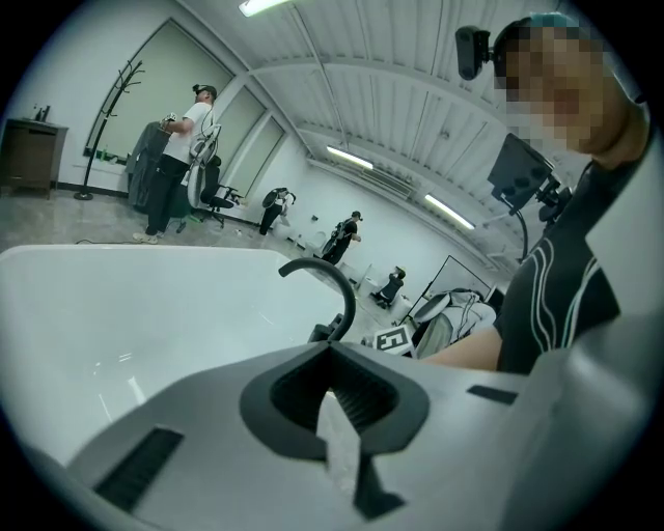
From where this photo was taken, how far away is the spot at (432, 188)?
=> 8.5 feet.
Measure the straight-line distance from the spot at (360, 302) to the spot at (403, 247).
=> 6.0 feet or so.
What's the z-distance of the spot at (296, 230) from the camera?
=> Estimated at 14.4 feet.
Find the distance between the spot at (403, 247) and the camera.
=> The spot at (403, 247) sits about 12.1 feet away.
